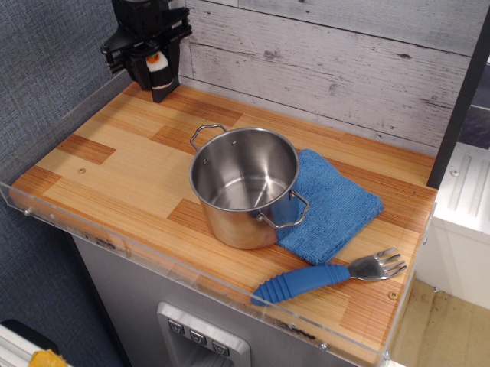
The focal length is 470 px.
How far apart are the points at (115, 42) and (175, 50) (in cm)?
6.6
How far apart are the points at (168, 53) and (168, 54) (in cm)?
0.2
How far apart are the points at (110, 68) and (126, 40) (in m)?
0.032
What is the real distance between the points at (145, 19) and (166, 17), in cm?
3.8
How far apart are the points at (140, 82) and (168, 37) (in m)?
0.056
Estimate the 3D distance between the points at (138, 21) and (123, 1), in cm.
2.3
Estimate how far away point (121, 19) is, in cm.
46.6
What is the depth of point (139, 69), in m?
0.477
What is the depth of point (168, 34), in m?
0.485
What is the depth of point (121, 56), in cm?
47.1
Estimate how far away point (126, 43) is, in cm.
45.5
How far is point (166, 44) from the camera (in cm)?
48.7
